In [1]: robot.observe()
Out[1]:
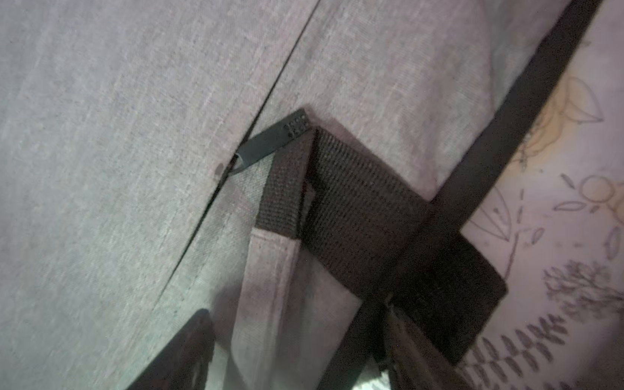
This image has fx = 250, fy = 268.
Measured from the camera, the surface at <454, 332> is nine centimetres away.
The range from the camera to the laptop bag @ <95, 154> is ten centimetres.
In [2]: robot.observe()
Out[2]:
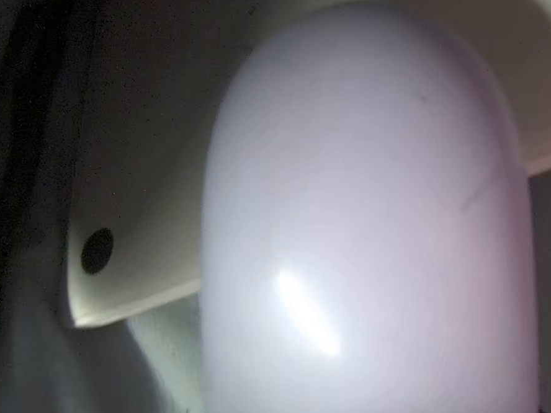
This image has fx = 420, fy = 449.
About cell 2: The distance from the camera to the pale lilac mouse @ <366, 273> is six centimetres.
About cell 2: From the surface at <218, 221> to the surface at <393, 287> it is three centimetres.
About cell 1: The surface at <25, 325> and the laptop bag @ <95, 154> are eight centimetres apart.
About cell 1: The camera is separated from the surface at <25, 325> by eleven centimetres.
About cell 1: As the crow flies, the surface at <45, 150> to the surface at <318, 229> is thirteen centimetres.
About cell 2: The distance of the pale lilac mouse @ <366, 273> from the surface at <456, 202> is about two centimetres.
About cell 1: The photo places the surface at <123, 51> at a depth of ten centimetres.
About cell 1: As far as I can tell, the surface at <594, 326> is nine centimetres from the camera.
